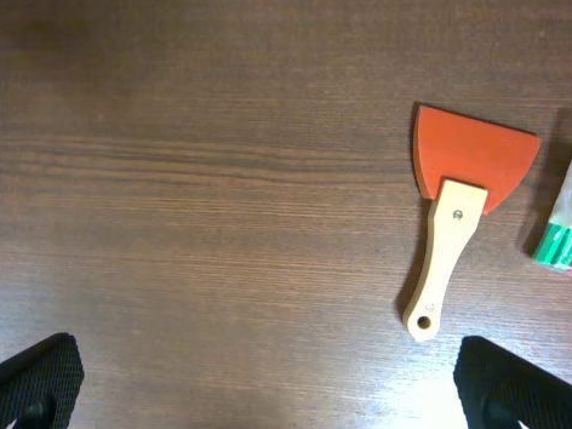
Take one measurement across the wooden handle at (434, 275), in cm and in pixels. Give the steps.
Real span ≈ 12.7 cm
Endpoints: (414, 337), (465, 184)
Apparent span = √((465 − 414)² + (337 − 184)²) = 161 px
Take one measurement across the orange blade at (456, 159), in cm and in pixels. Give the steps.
Real span ≈ 8.8 cm
Endpoints: (414, 148), (523, 177)
Apparent span = √((523 − 414)² + (177 − 148)²) = 113 px
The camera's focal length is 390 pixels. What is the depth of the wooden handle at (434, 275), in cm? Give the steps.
Depth = focal length × real span ÷ apparent span = 390 × 12.7 ÷ 161 = 30.8 cm
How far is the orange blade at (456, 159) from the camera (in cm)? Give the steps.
Depth = focal length × real span ÷ apparent span = 390 × 8.8 ÷ 113 = 30.4 cm
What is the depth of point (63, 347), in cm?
8.8
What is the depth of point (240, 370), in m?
0.339
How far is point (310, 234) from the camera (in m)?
0.330
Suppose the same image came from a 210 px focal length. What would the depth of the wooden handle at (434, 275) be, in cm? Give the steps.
Depth = focal length × real span ÷ apparent span = 210 × 12.7 ÷ 161 = 16.6 cm
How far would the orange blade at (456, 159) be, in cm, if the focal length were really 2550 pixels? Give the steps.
Depth = focal length × real span ÷ apparent span = 2550 × 8.8 ÷ 113 = 198.6 cm
